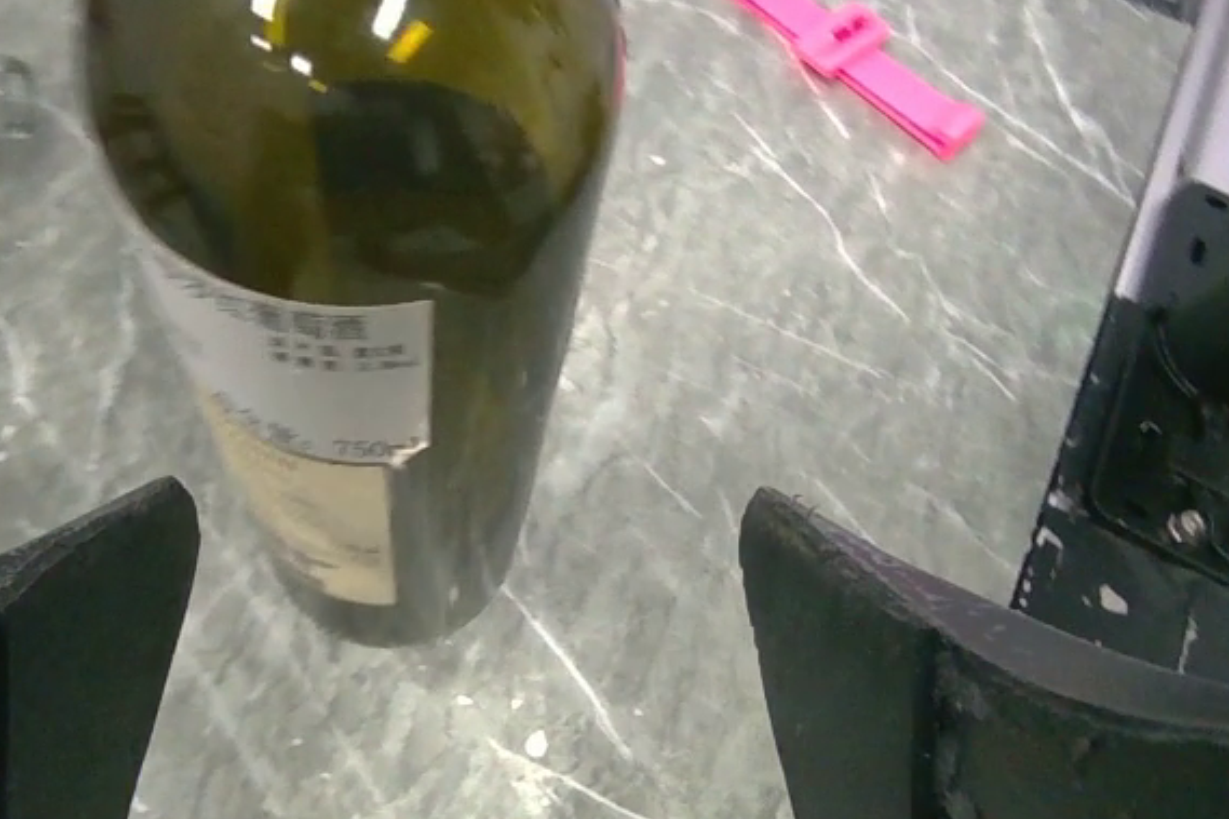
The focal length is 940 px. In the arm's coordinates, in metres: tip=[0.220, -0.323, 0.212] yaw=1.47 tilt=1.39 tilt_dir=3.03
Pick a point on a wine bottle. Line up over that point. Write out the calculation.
Wine bottle: pixel (355, 52)
Where the gripper would land: (440, 718)
Gap right in the picture: about -0.016 m
Gap up in the picture: about 0.029 m
Picture right, in the arm's axes = (cos(yaw), sin(yaw)) = (cos(1.47), sin(1.47)) = (0.101, 0.995)
Picture up, in the arm's axes = (-sin(yaw), cos(yaw)) = (-0.995, 0.101)
Move = gap right * picture right + gap up * picture up = -0.016 * (0.101, 0.995) + 0.029 * (-0.995, 0.101) = (-0.030, -0.013) m
Goal = tip + move = (0.220, -0.323) + (-0.030, -0.013) = (0.190, -0.336) m
Distance to move = sqrt((-0.030)^2 + (-0.013)^2) = 0.033 m
Lined up already (within 0.02 m)? 0.033 >= 0.02, so no
